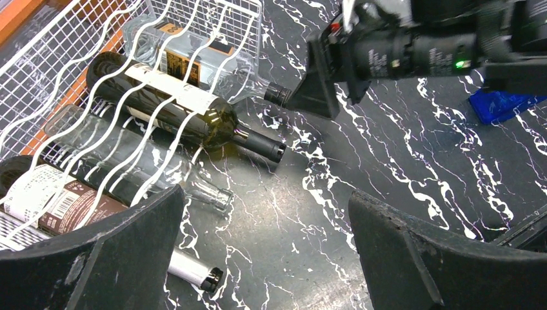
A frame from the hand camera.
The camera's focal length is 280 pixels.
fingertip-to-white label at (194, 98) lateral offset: left by 10 cm
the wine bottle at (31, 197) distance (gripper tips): 31 cm
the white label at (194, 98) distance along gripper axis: 21 cm
